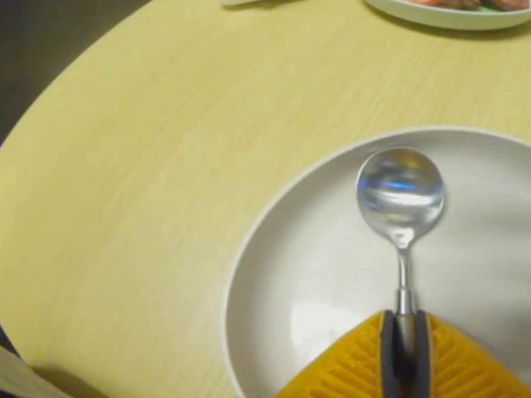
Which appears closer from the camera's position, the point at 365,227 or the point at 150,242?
the point at 365,227

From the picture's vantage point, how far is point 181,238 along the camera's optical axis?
8.82 inches

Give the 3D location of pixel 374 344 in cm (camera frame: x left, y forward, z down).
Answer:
(-3.5, 11.3, 6.2)

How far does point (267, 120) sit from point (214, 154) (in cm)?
4.8

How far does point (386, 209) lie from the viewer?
0.544 ft

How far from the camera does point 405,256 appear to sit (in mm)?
159

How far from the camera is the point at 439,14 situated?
23.0 cm

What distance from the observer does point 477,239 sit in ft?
0.498

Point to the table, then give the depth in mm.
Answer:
(152,144), 279 mm

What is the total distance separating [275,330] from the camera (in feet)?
0.530

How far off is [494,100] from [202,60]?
27.4cm

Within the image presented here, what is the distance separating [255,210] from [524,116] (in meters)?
0.201

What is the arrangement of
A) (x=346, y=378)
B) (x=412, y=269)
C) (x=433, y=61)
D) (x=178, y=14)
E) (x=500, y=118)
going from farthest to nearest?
(x=178, y=14), (x=433, y=61), (x=500, y=118), (x=412, y=269), (x=346, y=378)

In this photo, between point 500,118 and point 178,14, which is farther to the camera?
point 178,14

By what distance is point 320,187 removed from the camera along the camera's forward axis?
178mm

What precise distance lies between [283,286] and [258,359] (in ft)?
0.148

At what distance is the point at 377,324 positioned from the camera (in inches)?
5.03

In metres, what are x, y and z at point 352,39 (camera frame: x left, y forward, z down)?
(-0.067, 0.277, -0.166)
